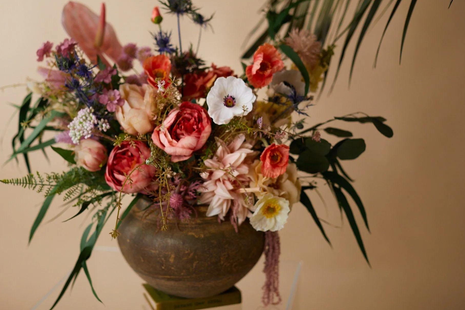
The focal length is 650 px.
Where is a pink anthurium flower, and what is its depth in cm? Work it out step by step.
Position in the image: (91, 32)
Edges: (65, 5), (118, 59)
Size in pixels = √((118 - 65)² + (59 - 5)²) = 76 px
True size ≈ 13.4 cm
Distance = focal length × true size / size in pixels = 650 × 13.4 / 76 = 114.6 cm
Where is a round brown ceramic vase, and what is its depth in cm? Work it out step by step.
Position in the image: (188, 252)
Edges: (117, 242), (257, 260)
Size in pixels = √((257 - 117)² + (260 - 242)²) = 141 px
True size ≈ 22.8 cm
Distance = focal length × true size / size in pixels = 650 × 22.8 / 141 = 105.1 cm
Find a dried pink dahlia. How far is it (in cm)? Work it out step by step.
Position in the image: (228, 180)
Edges: (222, 219), (238, 135)
Size in pixels = √((238 - 222)² + (219 - 135)²) = 86 px
True size ≈ 13.3 cm
Distance = focal length × true size / size in pixels = 650 × 13.3 / 86 = 100.5 cm
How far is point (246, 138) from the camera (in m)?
1.043
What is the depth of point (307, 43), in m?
1.095
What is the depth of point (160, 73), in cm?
103.7
